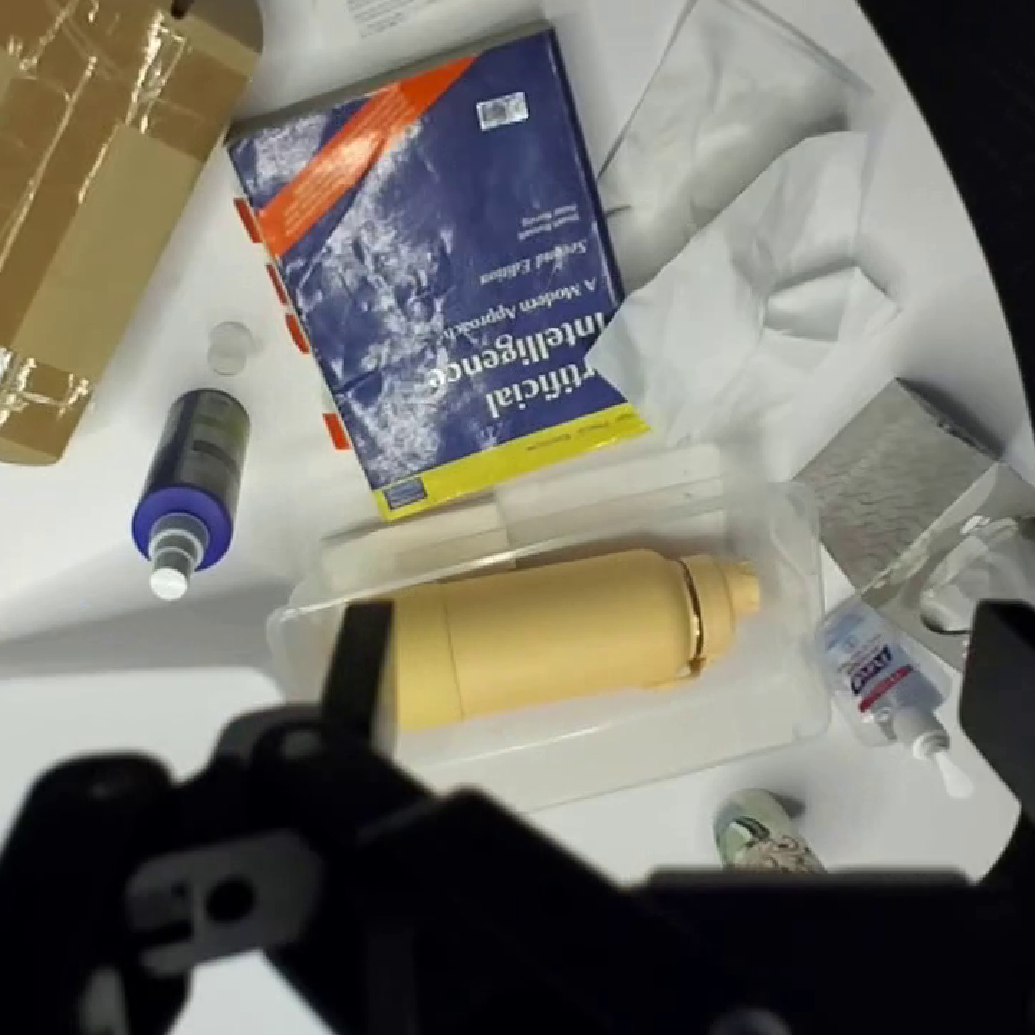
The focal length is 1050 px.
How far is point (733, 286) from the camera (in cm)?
63.1
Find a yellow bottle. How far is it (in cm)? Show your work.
Pixel: (568, 630)
Edge pixels: (562, 564), (585, 694)
Size in the image = sqrt((585 - 562)^2 + (694 - 564)^2) = 132 px
Actual size ≈ 8.8 cm
Depth = focal length * actual size / size in the image = 1050 * 8.8 / 132 = 70.0 cm
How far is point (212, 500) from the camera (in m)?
0.55
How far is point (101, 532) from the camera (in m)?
0.69
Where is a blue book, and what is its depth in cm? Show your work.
Pixel: (421, 213)
Edge pixels: (384, 79), (516, 474)
Size in the image = sqrt((516 - 384)^2 + (474 - 79)^2) = 416 px
Actual size ≈ 24.1 cm
Depth = focal length * actual size / size in the image = 1050 * 24.1 / 416 = 60.8 cm
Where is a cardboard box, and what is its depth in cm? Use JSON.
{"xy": [39, 109], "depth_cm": 51.4}
